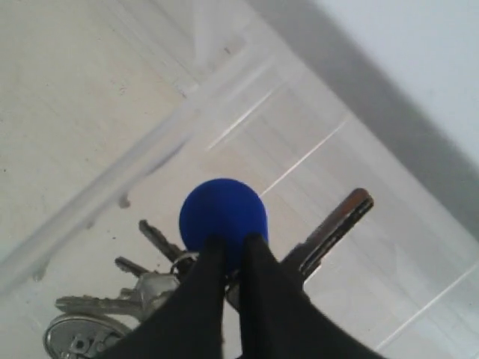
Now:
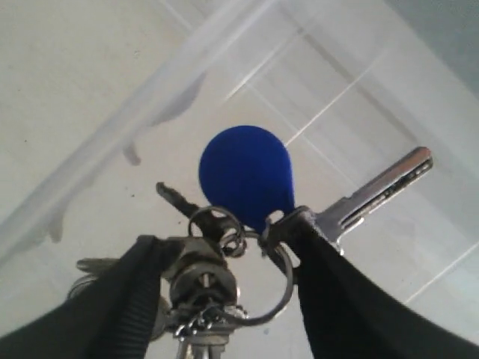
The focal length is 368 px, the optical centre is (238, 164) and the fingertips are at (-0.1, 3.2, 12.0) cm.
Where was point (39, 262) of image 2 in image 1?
[20, 300]
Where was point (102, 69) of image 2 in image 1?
[88, 105]
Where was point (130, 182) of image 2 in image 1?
[117, 223]
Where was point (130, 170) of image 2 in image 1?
[119, 213]
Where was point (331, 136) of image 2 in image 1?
[303, 187]
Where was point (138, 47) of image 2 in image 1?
[123, 84]
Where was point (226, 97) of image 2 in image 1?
[208, 147]
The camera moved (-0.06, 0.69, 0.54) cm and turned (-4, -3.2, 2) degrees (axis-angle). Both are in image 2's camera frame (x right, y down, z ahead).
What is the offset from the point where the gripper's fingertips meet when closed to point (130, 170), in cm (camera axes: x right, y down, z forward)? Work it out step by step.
Same point in image 1: (119, 213)
Lens distortion: too large to triangulate
Depth ≈ 26.8 cm
Right of the camera = (x - centre x) * depth / focal length = (130 - 238) * 26.8 / 368 = -7.9 cm
Down from the camera = (y - centre y) * depth / focal length = (170 - 164) * 26.8 / 368 = 0.4 cm
From the fingertips = (right, down, depth) - fingertips = (-7.9, 0.4, 26.8) - (-0.1, 3.2, 12.0) = (-7.8, -2.8, 14.8) cm
Between the fingers? no
